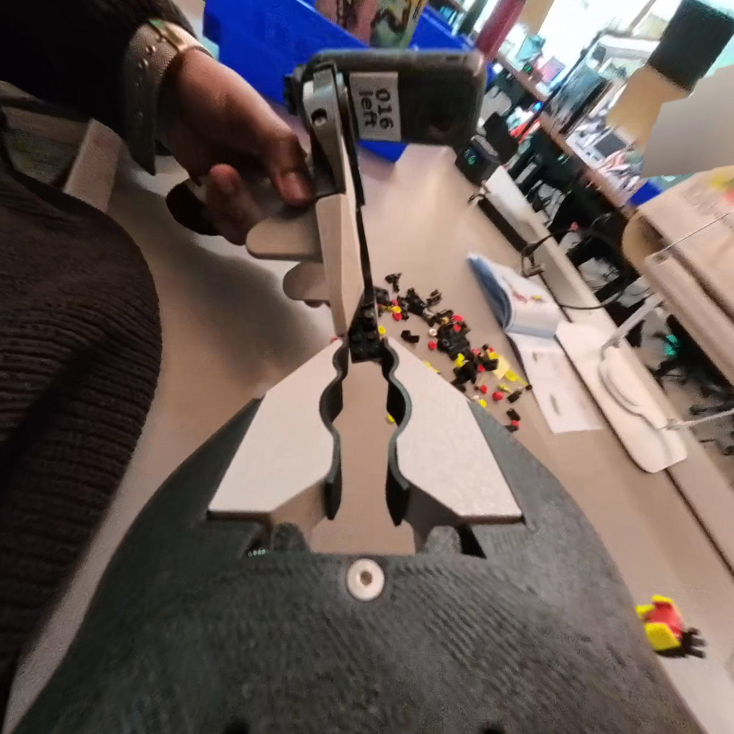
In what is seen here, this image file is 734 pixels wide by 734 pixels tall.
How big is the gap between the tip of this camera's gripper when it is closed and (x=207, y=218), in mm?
145

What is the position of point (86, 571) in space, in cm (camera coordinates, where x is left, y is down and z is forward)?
(11.7, 8.5, 12.9)

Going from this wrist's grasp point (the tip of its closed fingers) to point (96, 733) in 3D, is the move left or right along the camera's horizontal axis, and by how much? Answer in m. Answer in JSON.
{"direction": "left", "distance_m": 0.032}

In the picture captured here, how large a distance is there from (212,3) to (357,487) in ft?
1.68

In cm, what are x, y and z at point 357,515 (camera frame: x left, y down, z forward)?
(0.6, 9.2, 19.1)

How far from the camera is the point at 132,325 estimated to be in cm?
14.8

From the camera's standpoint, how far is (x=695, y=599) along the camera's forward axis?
29.6 cm

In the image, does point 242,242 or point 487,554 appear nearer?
point 487,554

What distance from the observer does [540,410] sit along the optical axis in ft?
1.11

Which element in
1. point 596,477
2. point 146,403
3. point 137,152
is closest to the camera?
point 146,403

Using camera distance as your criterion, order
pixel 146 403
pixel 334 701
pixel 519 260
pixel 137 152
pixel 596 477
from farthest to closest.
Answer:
pixel 519 260 > pixel 596 477 > pixel 137 152 > pixel 146 403 > pixel 334 701

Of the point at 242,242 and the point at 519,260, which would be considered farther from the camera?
the point at 519,260

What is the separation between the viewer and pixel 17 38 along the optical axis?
16.9 cm

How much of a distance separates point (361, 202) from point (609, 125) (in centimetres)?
219.0

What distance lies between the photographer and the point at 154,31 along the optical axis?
16.6cm

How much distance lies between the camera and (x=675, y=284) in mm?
326

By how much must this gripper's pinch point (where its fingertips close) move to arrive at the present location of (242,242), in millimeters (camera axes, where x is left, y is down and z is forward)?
(83, -69, 53)

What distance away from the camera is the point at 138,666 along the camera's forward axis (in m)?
0.04

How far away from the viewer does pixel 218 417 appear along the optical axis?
0.18 meters

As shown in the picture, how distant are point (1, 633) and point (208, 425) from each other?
0.10 m

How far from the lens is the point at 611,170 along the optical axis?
5.296 ft

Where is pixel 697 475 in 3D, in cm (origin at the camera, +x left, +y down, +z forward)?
(-46.1, 15.2, 43.0)

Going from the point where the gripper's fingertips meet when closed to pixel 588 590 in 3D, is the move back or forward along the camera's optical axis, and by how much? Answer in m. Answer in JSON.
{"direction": "back", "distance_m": 0.100}

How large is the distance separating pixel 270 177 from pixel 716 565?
1.877 ft

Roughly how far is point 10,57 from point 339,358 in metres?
0.27

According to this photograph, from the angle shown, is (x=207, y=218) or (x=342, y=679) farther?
(x=207, y=218)

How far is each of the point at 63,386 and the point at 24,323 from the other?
2.8 centimetres
